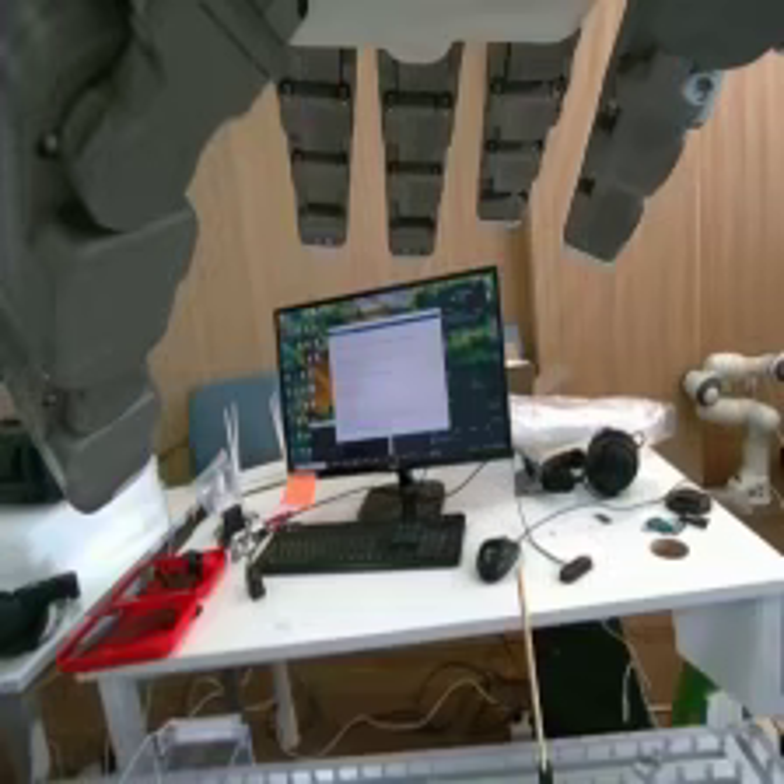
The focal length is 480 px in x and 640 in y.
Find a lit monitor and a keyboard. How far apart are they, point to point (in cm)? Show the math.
Lit monitor: at (393, 383), depth ≈ 112.8 cm
Keyboard: at (365, 544), depth ≈ 100.4 cm
Gap in the image plane ≈ 26.1 cm
Depth gap = 112.8 - 100.4 = 12.4 cm
Total distance = √(gap in the image plane² + depth gap²) = √(26.1² + 12.4²) = 28.9 cm
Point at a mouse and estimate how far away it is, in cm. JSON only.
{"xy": [498, 558], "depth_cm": 85.1}
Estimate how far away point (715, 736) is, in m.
0.447
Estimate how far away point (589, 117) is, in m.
2.430
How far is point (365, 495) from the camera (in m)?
1.236
